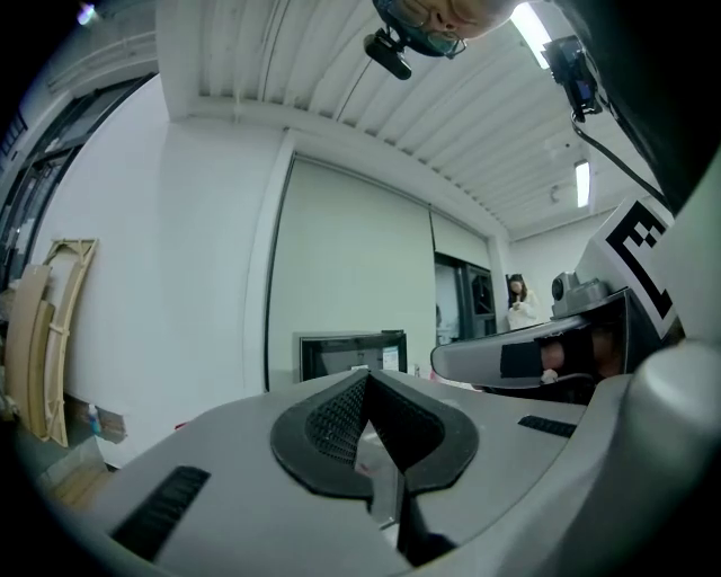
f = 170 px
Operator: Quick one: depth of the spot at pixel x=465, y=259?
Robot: Roughly 2.45 metres.
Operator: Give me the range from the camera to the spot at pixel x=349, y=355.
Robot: Roughly 0.53 metres.
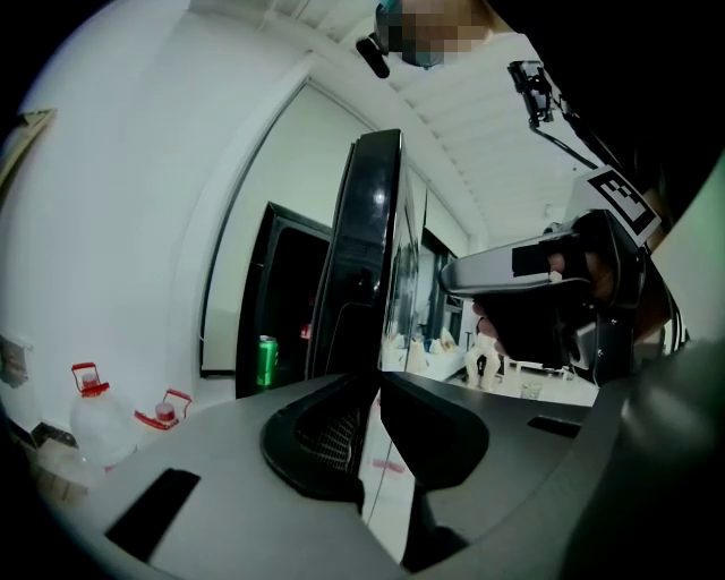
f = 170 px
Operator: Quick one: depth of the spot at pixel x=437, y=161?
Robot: Roughly 1.72 metres.
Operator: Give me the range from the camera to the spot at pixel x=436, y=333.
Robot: Roughly 2.55 metres.
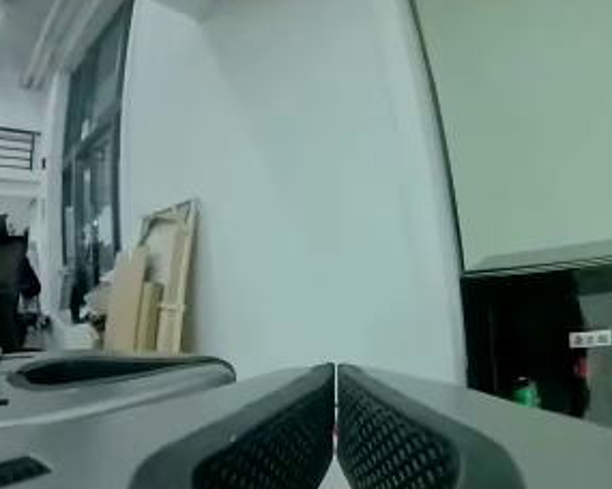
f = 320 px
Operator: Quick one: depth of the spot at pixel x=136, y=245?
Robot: Roughly 2.24 metres.
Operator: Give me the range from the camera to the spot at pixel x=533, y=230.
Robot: Roughly 0.97 metres.
